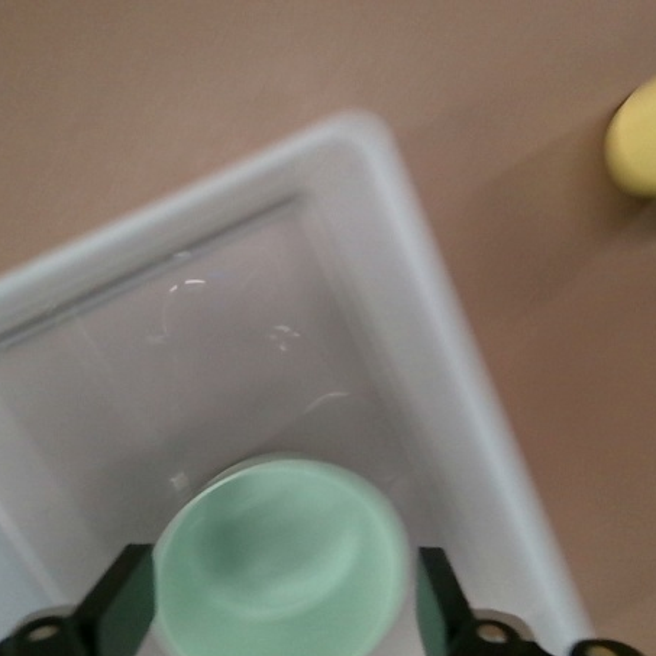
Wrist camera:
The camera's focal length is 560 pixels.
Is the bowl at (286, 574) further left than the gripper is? Yes
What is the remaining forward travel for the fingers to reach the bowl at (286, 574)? 15.2 cm ahead.
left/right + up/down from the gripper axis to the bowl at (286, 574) Move 1.0 cm to the left and 7.8 cm down.
